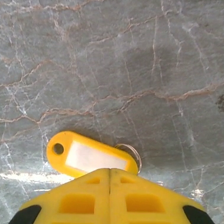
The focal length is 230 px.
gripper lateral delta to the yellow key at pixel (91,157): Left by 1.1cm
end effector approach distance the yellow key at pixel (91,157): 2.4cm
